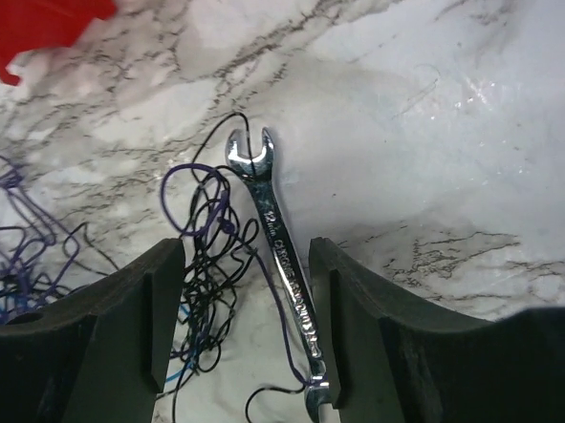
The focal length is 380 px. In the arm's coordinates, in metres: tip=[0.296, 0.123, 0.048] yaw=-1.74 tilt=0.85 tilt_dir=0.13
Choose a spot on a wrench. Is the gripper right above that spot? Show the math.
Wrench: pixel (257, 179)
Where the gripper would land: (267, 237)
Gap right in the picture ≈ -0.005 m
Gap up in the picture ≈ 0.027 m
Picture right, in the arm's axes = (cos(yaw), sin(yaw)) = (cos(-1.74), sin(-1.74)) = (-0.168, -0.986)
Picture up, in the arm's axes = (-sin(yaw), cos(yaw)) = (0.986, -0.168)
Move = gap right × picture right + gap up × picture up = -0.005 × (-0.168, -0.986) + 0.027 × (0.986, -0.168) = (0.027, 0.000) m
Target = tip + move = (0.296, 0.123) + (0.027, 0.000) = (0.323, 0.123) m
Distance to move = √(0.027² + 0.000²) = 0.027 m
Lined up (within 0.02 m)? 0.027 ≥ 0.02, so no
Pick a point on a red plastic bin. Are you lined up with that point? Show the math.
Red plastic bin: pixel (13, 10)
Where the gripper would land: (267, 237)
Gap right in the picture ≈ -0.094 m
Gap up in the picture ≈ 0.099 m
Picture right, in the arm's axes = (cos(yaw), sin(yaw)) = (cos(-1.74), sin(-1.74)) = (-0.168, -0.986)
Picture up, in the arm's axes = (-sin(yaw), cos(yaw)) = (0.986, -0.168)
Move = gap right × picture right + gap up × picture up = -0.094 × (-0.168, -0.986) + 0.099 × (0.986, -0.168) = (0.113, 0.076) m
Target = tip + move = (0.296, 0.123) + (0.113, 0.076) = (0.409, 0.199) m
Distance to move = √(0.113² + 0.076²) = 0.136 m
Lined up (within 0.02 m)? 0.136 ≥ 0.02, so no
